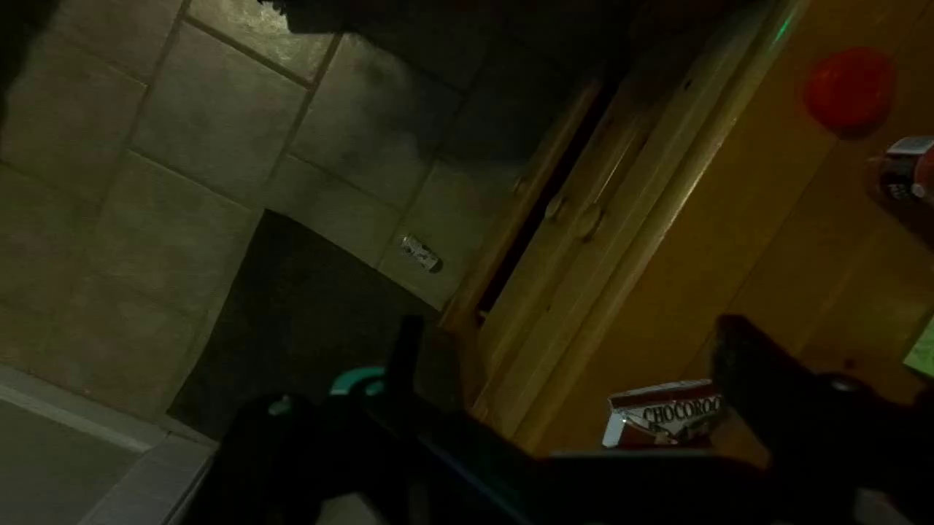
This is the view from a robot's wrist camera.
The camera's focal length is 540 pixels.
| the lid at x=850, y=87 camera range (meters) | 0.386 |
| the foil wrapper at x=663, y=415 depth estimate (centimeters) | 41.1 |
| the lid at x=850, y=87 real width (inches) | 2.4 |
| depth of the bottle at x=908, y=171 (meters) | 0.387 |
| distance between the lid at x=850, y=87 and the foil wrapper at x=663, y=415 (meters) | 0.275 |
